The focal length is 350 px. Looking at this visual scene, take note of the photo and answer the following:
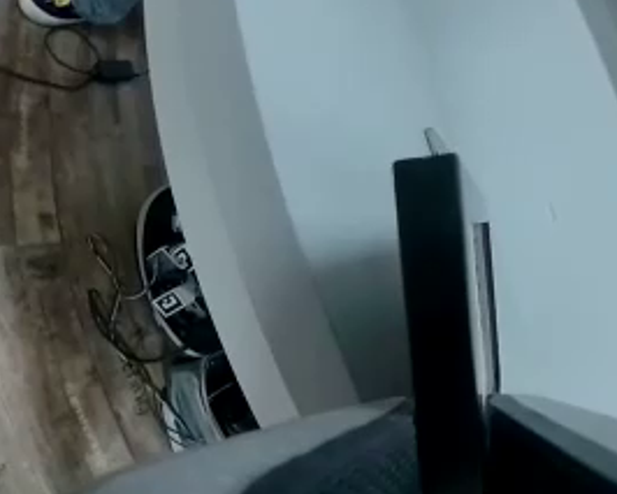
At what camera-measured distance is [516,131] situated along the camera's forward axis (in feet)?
3.075

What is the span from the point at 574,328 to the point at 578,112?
0.729 meters

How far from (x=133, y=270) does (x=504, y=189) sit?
1.028 metres

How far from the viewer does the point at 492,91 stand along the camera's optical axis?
3.165 ft

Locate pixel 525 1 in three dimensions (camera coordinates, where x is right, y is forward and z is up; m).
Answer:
(0.662, 0.877, 0.868)

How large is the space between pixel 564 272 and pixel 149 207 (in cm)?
116.8

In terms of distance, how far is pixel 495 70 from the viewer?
955 mm

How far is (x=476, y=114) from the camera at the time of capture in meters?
0.999

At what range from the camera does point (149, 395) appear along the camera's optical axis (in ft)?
2.491

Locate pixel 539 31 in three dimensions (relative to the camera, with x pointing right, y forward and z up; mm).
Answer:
(701, 864, 742)

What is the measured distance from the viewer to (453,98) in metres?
1.034

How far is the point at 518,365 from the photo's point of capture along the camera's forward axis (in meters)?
0.987

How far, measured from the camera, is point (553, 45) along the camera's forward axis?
0.845 meters

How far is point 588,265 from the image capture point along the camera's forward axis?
84.9cm

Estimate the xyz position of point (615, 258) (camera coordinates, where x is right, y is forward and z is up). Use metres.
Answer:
(0.933, 0.799, -0.048)
